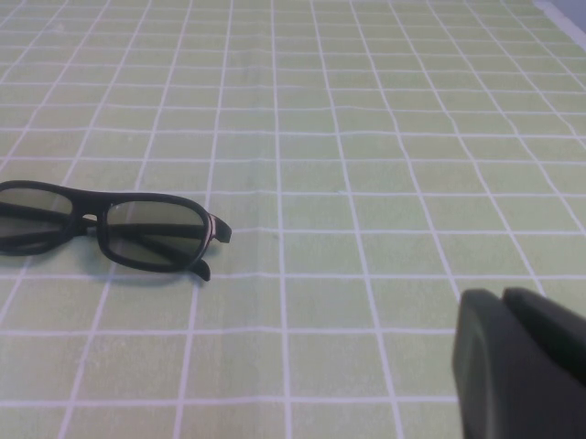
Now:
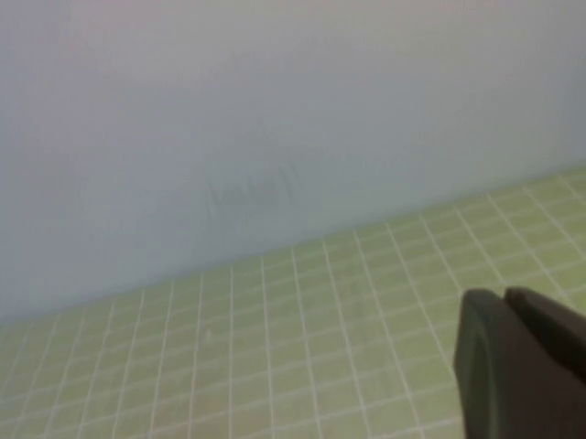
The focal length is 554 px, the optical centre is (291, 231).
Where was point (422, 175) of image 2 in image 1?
out of view
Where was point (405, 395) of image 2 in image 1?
[269, 103]
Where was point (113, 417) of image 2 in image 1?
out of view
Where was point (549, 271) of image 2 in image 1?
[461, 56]
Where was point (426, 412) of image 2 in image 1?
[288, 118]
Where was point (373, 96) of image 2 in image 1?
out of view
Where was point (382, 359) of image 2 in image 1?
[256, 76]
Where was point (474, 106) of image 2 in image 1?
out of view
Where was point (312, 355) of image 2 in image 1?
[176, 58]
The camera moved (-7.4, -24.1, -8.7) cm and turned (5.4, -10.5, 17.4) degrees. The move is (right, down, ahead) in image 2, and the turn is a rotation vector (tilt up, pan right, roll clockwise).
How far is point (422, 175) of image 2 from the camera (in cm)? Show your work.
Same point in image 1: out of view, so can't triangulate
Estimated depth ≈ 80.5 cm
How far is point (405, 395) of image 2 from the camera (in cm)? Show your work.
Same point in image 1: (269, 103)
Lens distortion: small
With the camera's turn undone = (269, 103) rotated by (-5.4, 10.5, -17.4) degrees = (340, 153)
Shift in y = 153 - 395 = -242 px
Pixels from centre = 153 - 231 = -78 px
Depth = (focal length · move down - pixels from centre · move ahead) / shift = (554 · (-24.1) - (-78) · (-8.7)) / (-242) = (-13351.4 - 678.6) / (-242) = -14030 / (-242) = 58.0 cm
